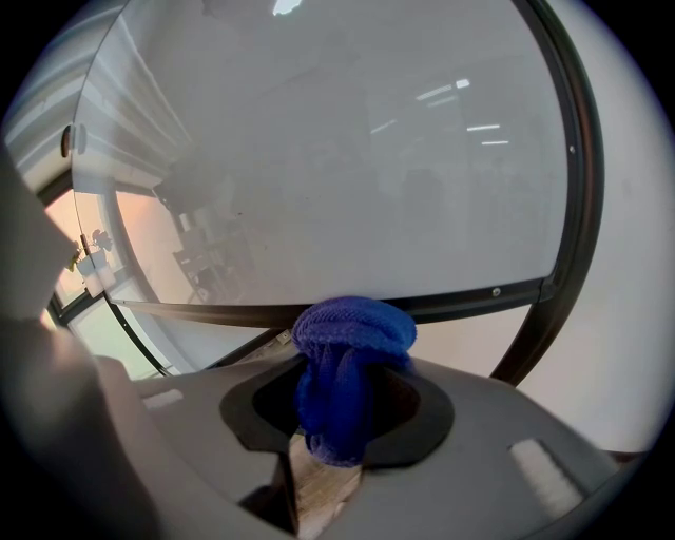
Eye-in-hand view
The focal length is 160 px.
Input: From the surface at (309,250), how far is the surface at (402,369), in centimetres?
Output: 7.8 cm.
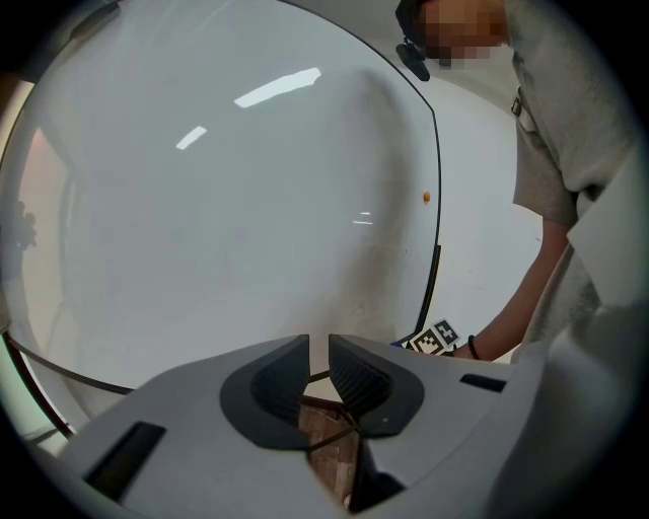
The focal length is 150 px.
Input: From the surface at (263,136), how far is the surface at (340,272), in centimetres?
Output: 22.9 cm.
